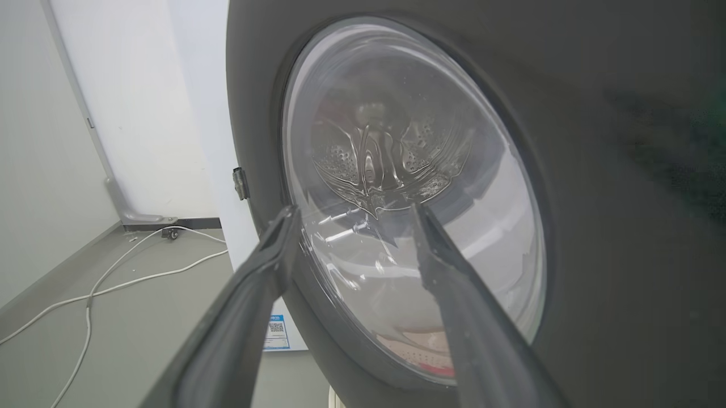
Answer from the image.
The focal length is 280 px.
I want the one farther from the camera, the spot at (71, 138) or the spot at (105, 195). Answer in a sentence.
=> The spot at (105, 195), it's more distant.
Not the pixel distance, the real one: how far is the spot at (71, 138) from the spot at (162, 176)? Tell me briefly.
=> Straight line: 30 cm.
When you look at this picture and think about how far things are from the camera, which would you say is nearer, the spot at (311, 365) or the spot at (121, 296)? Tell me briefly.
=> Going with the spot at (311, 365).
Are the camera and the spot at (165, 135) less than 73 cm apart? True or false?
=> False.
